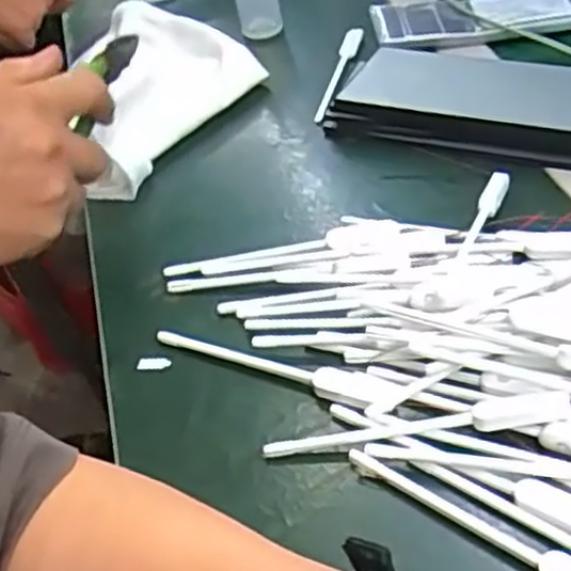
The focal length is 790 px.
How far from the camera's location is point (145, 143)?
0.742m

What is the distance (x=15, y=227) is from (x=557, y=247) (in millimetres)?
293

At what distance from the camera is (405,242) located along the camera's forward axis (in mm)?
457

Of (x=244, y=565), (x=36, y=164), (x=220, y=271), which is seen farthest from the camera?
(x=220, y=271)

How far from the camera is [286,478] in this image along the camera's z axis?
379 millimetres

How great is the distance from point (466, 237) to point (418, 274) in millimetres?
46

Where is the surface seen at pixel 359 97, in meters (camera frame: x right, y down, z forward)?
(0.054, -0.134, 0.566)

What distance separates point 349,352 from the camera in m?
0.417

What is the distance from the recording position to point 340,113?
57.7cm

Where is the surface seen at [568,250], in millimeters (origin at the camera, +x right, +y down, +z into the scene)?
(157, -20, 424)

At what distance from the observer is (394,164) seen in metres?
0.550

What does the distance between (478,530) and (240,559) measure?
118mm

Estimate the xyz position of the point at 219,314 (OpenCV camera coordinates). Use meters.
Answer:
(-0.037, 0.017, 0.463)

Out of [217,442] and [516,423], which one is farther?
[217,442]

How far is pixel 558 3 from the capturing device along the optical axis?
659 mm

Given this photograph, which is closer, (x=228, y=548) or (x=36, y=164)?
(x=228, y=548)

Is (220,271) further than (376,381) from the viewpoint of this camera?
Yes

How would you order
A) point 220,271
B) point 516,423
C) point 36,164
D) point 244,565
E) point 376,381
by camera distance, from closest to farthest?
point 244,565, point 516,423, point 376,381, point 36,164, point 220,271

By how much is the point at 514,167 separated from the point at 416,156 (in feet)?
0.230

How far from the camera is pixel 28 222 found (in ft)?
1.455

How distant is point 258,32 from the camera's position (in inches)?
27.89

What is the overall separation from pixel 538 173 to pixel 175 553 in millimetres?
355

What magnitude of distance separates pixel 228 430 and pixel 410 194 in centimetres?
21.5
